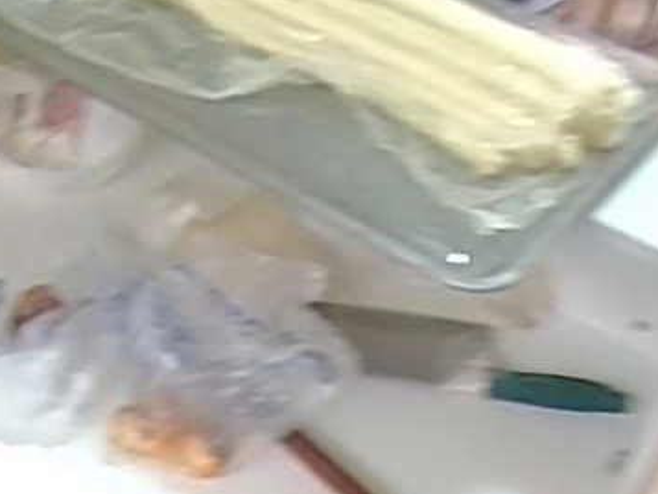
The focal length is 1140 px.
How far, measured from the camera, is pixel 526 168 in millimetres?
877

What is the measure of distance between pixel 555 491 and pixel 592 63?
34.6 cm

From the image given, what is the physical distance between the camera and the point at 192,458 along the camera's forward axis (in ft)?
3.00

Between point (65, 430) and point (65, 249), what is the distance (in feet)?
0.66

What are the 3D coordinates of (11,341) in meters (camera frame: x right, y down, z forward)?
(-0.273, 0.082, 0.968)

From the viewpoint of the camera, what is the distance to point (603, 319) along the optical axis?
110.5 centimetres

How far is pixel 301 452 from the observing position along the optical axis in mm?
924

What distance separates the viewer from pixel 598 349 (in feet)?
3.65

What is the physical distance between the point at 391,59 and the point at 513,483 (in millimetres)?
358

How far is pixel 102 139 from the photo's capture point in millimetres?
1209

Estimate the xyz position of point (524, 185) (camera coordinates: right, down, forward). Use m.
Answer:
(0.147, -0.046, 0.865)

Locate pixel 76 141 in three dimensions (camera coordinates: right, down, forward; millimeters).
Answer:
(-270, -112, 1217)

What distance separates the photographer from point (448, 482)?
0.91 metres

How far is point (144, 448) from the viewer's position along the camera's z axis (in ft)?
3.01

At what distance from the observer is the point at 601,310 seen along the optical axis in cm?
110.2

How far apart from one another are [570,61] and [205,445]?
1.385 feet

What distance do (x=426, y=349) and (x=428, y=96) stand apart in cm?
25.3

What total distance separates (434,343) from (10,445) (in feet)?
1.27
